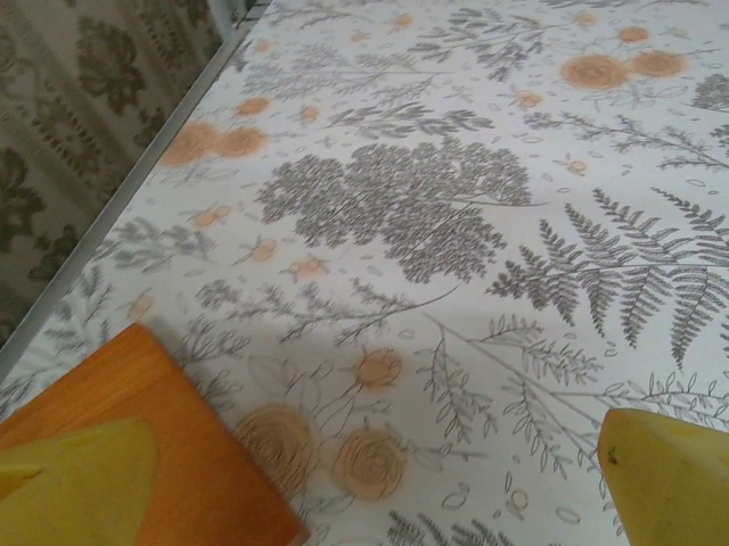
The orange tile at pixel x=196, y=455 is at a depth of 17 cm.
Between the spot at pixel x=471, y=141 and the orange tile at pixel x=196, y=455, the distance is 22 cm.
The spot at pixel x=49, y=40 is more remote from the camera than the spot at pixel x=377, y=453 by 12 cm.
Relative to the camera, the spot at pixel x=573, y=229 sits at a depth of 23 cm.
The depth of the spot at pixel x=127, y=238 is 26 cm.
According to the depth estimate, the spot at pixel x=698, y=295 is 20 cm from the camera.
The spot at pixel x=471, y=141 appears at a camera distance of 27 cm.
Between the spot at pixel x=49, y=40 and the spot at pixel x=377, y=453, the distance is 34 cm.
